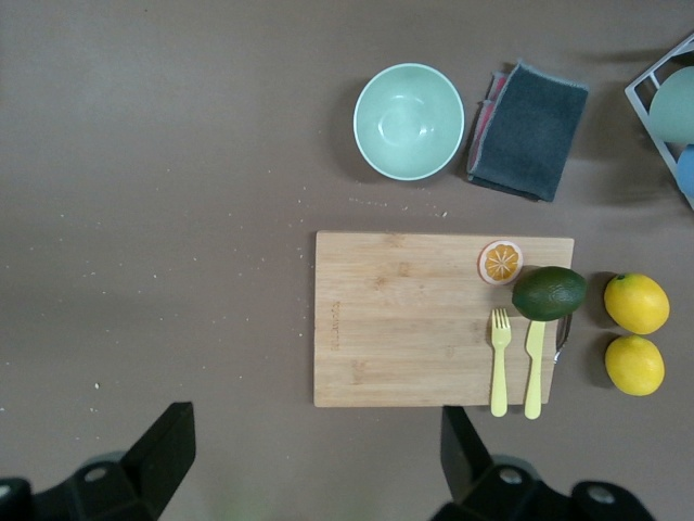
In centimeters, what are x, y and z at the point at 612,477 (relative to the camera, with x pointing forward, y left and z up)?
(64.2, -40.6, -33.2)

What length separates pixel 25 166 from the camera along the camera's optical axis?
48.2 cm

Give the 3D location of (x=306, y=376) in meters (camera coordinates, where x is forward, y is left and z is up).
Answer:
(0.567, 0.059, -0.154)

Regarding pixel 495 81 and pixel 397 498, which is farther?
pixel 397 498

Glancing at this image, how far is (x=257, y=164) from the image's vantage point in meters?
0.499

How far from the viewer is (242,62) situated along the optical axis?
47.2cm

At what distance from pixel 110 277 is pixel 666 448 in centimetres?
83.5

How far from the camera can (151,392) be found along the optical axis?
559 millimetres

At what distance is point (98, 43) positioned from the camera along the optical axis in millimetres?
458

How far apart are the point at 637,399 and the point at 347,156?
55.0 cm

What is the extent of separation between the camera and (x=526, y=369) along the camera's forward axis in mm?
571

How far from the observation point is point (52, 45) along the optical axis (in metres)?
0.456

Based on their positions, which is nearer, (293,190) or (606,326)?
(293,190)

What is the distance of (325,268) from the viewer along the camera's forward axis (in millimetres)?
520

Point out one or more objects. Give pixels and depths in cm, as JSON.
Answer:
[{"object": "board", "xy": [423, 315], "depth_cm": 54.2}, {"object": "avocado", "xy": [550, 292], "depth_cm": 48.4}, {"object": "orange slice", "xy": [500, 262], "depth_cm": 52.8}, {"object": "dark cloth", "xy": [528, 129], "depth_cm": 49.5}, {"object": "green bowl", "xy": [409, 121], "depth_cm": 48.7}]

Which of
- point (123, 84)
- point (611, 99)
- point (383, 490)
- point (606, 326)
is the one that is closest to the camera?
point (123, 84)

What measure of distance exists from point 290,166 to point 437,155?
173mm

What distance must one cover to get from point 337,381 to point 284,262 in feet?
0.569
